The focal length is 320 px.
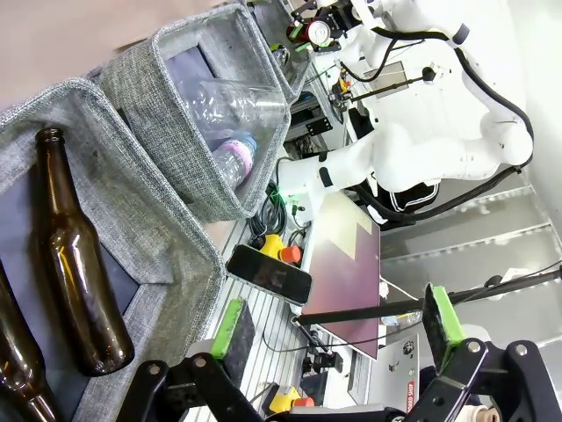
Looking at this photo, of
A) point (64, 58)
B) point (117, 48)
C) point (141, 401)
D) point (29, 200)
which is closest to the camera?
point (141, 401)

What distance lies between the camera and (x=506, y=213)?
2817mm

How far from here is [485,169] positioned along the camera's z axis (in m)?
0.64

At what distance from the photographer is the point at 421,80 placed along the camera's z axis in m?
1.99

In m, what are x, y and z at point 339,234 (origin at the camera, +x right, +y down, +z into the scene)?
(0.197, 0.063, 1.074)

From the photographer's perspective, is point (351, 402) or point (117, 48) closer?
point (117, 48)

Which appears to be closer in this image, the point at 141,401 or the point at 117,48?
the point at 141,401

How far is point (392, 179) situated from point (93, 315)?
69.4 centimetres

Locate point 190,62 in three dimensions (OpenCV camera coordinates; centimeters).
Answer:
(-13.8, -23.3, 43.4)

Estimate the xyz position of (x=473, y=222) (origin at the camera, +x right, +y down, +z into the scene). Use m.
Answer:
(2.040, 0.075, 2.963)

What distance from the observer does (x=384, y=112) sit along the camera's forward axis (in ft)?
10.07

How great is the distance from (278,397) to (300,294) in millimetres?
279

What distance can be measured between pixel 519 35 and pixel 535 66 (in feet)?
1.16

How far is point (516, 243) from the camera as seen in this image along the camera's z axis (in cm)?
256.8

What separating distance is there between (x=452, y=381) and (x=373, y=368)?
1092 mm

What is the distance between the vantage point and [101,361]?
7.50 inches

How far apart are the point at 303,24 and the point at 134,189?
561 millimetres

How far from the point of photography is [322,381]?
0.75m

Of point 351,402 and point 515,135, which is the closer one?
point 515,135

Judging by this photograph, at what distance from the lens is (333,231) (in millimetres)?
1052

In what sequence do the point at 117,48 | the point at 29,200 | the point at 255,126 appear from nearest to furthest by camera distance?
the point at 29,200, the point at 117,48, the point at 255,126

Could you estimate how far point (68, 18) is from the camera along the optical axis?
0.815 feet

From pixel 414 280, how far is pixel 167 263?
3.04 meters
